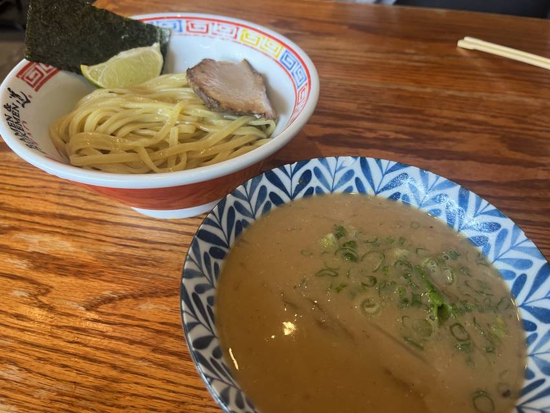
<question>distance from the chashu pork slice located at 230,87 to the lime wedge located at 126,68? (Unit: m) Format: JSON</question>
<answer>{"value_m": 0.086}</answer>
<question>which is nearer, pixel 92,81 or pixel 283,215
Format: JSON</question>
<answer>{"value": "pixel 283,215"}</answer>
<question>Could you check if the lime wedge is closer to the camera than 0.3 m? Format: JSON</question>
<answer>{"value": false}</answer>
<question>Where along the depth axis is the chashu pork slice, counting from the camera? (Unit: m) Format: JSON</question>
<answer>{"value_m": 0.437}</answer>
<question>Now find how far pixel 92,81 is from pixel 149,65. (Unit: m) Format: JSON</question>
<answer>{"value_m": 0.045}</answer>
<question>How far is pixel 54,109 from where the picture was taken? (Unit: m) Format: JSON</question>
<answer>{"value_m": 0.432}</answer>
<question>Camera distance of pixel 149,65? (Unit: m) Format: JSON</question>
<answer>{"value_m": 0.472}</answer>
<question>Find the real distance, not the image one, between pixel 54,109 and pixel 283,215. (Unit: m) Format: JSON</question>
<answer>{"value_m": 0.185}</answer>
